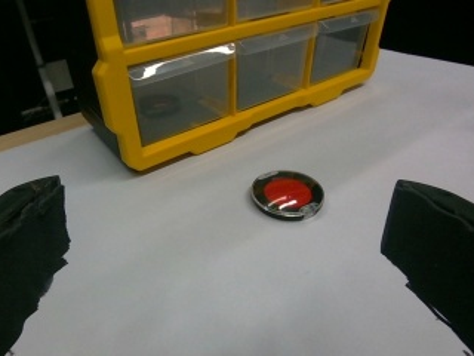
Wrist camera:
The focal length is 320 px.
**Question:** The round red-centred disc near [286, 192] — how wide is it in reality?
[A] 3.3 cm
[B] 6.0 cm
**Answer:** [B] 6.0 cm

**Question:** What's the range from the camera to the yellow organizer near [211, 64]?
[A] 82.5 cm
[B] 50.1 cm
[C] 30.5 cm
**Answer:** [C] 30.5 cm

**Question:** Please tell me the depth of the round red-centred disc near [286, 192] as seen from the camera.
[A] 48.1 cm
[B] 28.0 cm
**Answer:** [B] 28.0 cm

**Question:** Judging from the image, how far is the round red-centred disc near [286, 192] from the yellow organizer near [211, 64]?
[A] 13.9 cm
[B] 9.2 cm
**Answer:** [A] 13.9 cm

